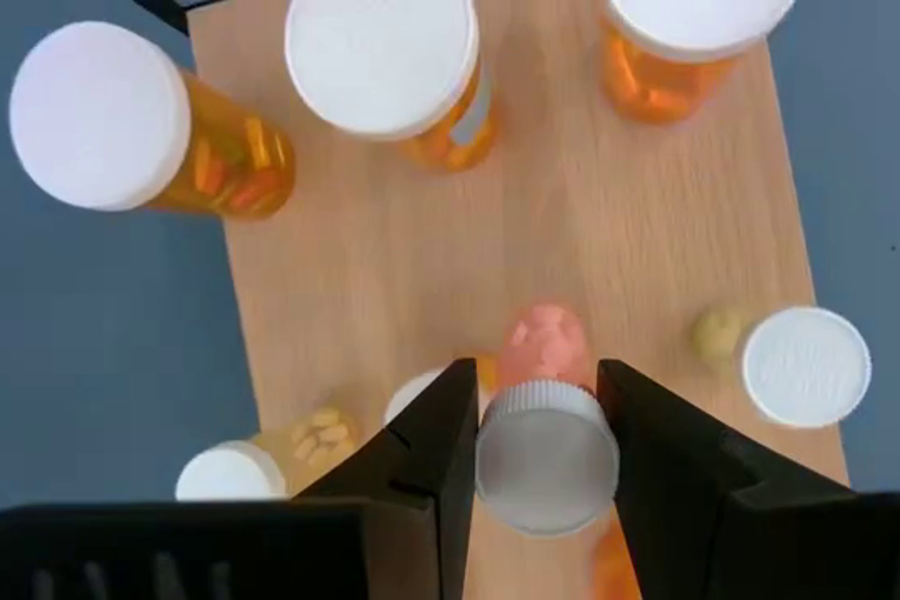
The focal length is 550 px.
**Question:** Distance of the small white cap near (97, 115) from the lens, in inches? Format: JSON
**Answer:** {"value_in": 5.3}

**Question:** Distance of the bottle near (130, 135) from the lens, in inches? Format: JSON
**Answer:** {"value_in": 5.3}

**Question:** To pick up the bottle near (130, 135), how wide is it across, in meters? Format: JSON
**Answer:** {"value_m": 0.041}

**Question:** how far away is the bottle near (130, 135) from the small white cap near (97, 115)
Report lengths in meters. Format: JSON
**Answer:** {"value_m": 0.010}

